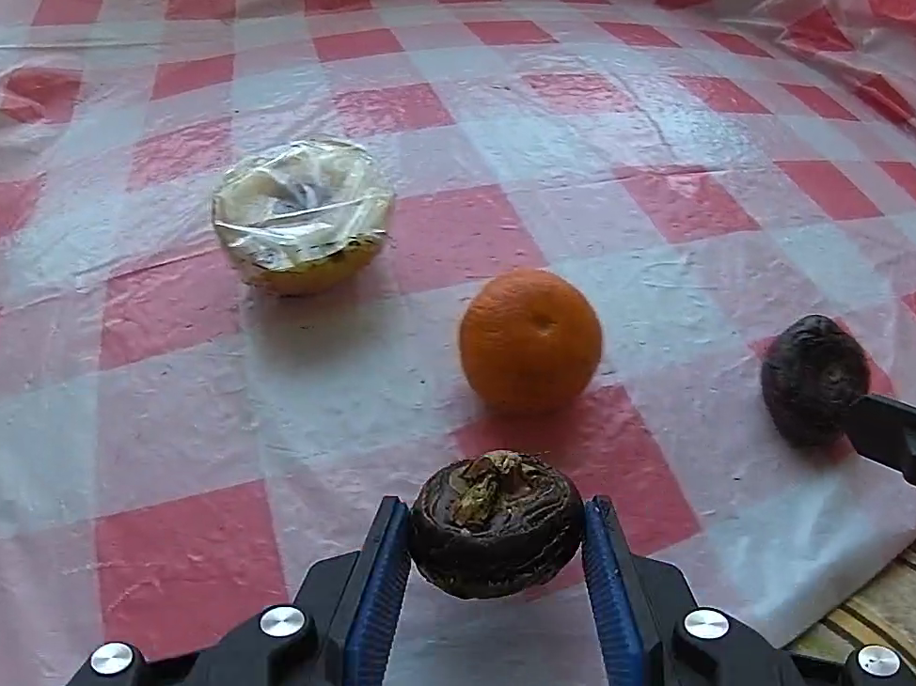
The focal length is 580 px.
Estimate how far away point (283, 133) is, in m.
0.262
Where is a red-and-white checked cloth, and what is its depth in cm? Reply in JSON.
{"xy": [33, 432], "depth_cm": 15.0}
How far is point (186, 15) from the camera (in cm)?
33.6
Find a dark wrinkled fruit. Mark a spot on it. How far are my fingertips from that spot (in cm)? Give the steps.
Where the fingertips would meet: at (498, 524), depth ≈ 13.1 cm
Dark wrinkled fruit: at (497, 522), depth ≈ 11.1 cm
Ahead = object depth − fingertip depth = 11.1 − 13.1 = -2.0 cm
Right of the fingertips ≈ 0.0 cm
Down from the fingertips ≈ -0.6 cm
Distance = √(ahead² + right² + down²) = √((-2.0)² + 0.0² + (-0.6)²) = 2.1 cm
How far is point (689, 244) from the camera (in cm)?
23.4
